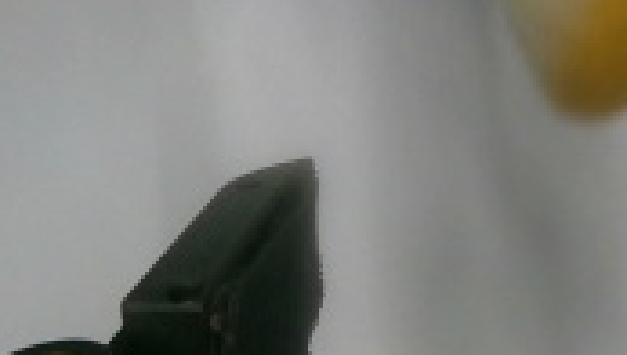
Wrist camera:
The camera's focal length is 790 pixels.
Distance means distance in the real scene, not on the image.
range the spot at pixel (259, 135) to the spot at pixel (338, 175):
3 cm.
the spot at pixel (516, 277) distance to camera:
30 cm.
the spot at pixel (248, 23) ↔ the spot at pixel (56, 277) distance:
11 cm.
